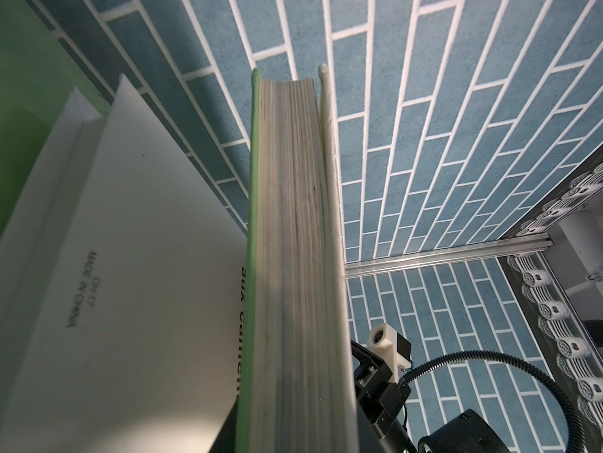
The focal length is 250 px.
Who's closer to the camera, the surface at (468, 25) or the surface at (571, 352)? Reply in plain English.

The closer one is the surface at (468, 25).

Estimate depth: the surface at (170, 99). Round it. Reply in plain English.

0.30 m or so.

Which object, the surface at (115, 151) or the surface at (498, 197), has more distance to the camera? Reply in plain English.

The surface at (498, 197), I'd say.

